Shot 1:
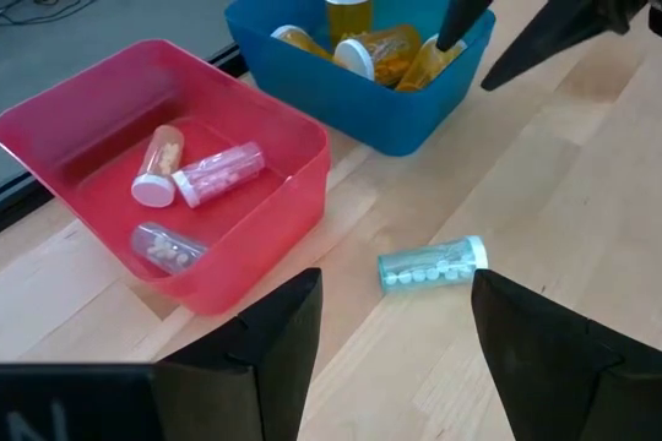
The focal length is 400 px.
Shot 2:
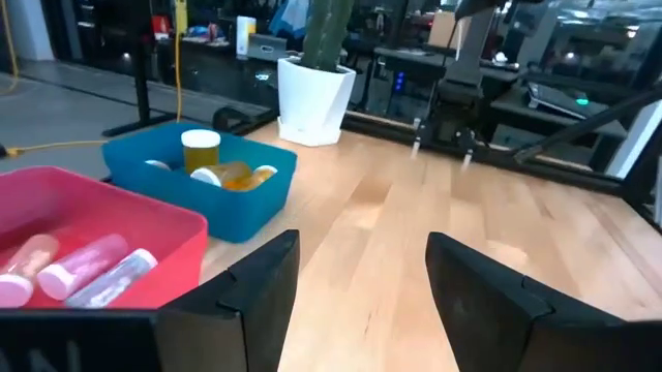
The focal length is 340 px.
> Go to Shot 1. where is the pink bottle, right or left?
left
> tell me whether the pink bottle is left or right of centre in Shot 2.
left
